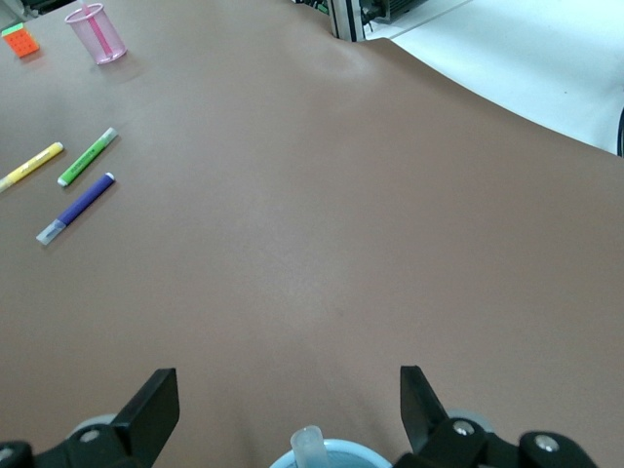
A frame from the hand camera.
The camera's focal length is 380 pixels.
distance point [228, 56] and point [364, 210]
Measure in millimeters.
528 millimeters.

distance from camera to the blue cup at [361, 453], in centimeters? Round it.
18 centimeters.

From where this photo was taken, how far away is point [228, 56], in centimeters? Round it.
75 centimeters.

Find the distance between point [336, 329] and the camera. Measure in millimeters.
333 millimeters.

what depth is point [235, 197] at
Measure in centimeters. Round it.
47 centimeters.

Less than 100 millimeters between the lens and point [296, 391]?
Nope.

